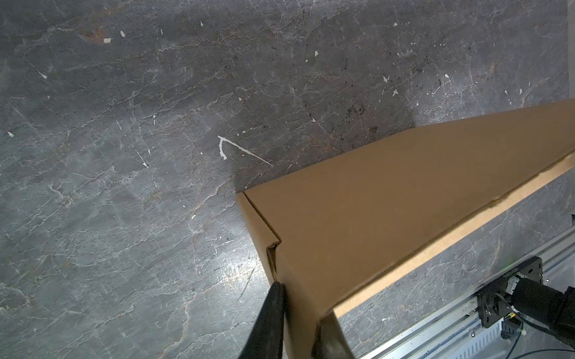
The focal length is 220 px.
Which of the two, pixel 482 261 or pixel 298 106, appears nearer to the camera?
pixel 298 106

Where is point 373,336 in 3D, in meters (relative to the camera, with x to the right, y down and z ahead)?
(0.132, 0.226, 0.343)

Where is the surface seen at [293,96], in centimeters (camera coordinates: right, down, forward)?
(0.7, -9.5, 26.4)

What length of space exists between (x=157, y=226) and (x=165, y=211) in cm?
1.5

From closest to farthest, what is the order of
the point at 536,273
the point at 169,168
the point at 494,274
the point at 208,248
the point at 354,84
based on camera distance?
the point at 169,168
the point at 208,248
the point at 354,84
the point at 494,274
the point at 536,273

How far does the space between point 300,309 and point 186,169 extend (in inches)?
7.78

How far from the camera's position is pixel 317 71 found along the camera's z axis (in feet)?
0.886

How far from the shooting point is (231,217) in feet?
0.841

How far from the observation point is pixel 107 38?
20.4 cm

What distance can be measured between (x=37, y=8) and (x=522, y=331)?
887 mm

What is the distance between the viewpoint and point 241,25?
237mm

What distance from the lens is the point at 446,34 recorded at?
13.08 inches

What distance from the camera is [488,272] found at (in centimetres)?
42.3

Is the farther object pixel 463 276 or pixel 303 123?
pixel 463 276

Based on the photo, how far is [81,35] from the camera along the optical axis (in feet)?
0.649

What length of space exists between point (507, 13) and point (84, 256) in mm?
707

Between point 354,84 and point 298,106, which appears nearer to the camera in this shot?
point 298,106

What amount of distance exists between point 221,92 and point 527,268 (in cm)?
66.2

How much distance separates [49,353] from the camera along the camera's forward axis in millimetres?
219

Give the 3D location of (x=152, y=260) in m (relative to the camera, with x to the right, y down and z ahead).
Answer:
(-0.139, 0.078, 0.236)

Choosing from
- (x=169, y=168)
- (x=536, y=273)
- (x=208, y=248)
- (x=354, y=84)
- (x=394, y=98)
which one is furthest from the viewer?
(x=536, y=273)

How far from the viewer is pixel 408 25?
0.307m

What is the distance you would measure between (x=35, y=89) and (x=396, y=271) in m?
0.297
